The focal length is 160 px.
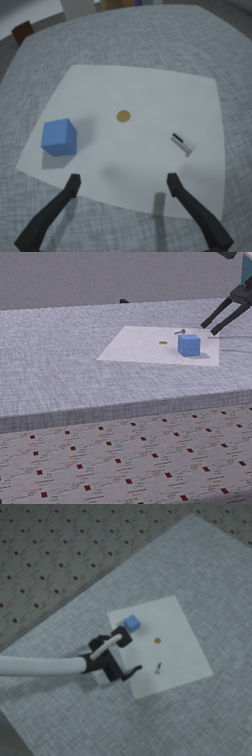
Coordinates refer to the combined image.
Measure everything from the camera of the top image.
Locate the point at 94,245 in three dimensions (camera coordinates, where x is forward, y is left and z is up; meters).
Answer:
(0.151, 0.038, -0.151)

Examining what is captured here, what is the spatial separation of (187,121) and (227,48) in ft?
1.044

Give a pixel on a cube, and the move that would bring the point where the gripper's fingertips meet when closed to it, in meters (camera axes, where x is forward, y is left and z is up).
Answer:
[59, 138], offset (0.024, 0.085, 0.044)

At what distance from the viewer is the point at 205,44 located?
353 mm

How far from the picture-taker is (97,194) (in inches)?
7.38

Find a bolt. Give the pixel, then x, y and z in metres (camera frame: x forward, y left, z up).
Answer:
(183, 143), at (0.206, -0.081, -0.024)

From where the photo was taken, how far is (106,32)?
41.9cm

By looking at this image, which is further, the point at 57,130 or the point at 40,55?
the point at 40,55

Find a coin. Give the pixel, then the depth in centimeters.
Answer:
[123,115], 24.6 centimeters

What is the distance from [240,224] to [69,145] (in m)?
0.264

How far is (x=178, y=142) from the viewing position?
0.710 ft

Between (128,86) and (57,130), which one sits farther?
(128,86)

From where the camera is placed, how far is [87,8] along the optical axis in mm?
1590

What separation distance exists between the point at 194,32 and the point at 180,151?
15.81 inches

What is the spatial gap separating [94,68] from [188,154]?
26.0 cm

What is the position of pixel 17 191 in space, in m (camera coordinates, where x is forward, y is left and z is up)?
(0.192, 0.174, -0.106)

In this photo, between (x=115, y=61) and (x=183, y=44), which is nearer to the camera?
(x=115, y=61)

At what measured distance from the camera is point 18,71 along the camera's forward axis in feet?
1.216

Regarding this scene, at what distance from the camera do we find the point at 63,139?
0.189m

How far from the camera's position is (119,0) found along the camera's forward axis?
118.4 centimetres
